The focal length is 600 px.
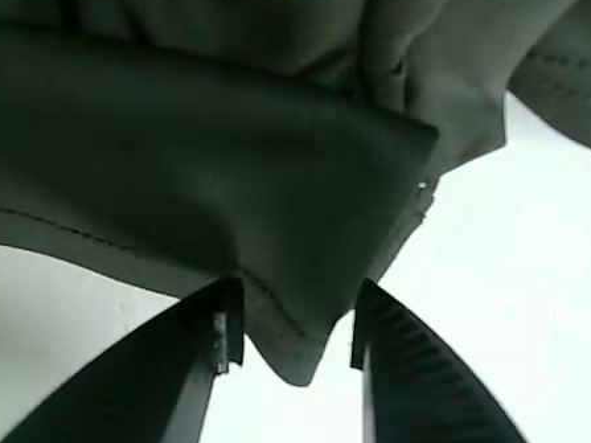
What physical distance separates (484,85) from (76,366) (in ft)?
0.405

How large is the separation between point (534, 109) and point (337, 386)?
8.6 centimetres

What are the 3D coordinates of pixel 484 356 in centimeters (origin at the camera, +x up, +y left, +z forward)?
(-3.4, -4.8, 15.7)

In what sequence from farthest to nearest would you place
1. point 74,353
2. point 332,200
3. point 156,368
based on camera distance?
1. point 74,353
2. point 332,200
3. point 156,368

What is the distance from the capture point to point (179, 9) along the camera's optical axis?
0.359ft

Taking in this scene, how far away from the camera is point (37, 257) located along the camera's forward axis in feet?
0.467

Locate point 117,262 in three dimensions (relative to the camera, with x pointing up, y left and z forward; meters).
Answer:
(-0.009, 0.041, 0.137)

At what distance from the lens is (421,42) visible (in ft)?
0.372

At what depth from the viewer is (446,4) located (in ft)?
0.356

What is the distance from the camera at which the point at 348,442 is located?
0.570 feet

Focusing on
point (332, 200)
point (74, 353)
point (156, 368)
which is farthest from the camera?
point (74, 353)

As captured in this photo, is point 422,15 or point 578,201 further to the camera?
point 578,201

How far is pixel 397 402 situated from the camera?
9.4 cm

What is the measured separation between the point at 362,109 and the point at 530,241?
0.176 ft

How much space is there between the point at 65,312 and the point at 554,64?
0.124 meters

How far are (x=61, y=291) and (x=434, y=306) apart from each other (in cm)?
9.2

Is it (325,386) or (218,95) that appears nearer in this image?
(218,95)

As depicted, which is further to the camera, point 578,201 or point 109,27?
point 578,201

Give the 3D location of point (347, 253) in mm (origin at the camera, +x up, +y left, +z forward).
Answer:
(-7, -11, 130)

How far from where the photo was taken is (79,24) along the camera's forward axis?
11.0 cm

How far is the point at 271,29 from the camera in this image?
0.111m

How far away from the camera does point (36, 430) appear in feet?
0.279

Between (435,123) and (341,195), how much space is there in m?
0.023
